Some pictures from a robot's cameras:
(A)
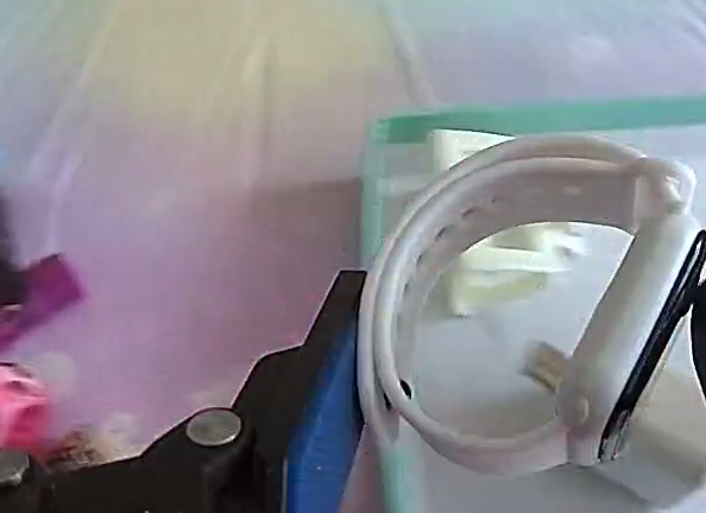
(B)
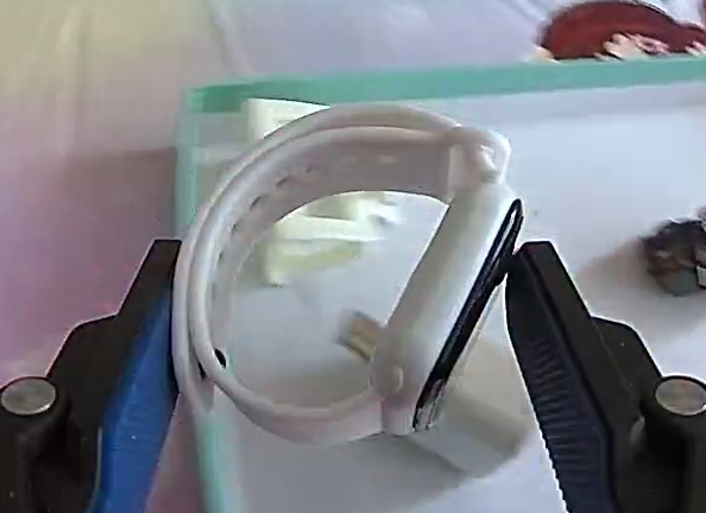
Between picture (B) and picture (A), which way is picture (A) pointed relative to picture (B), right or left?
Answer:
Left
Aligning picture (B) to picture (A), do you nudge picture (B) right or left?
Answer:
Right
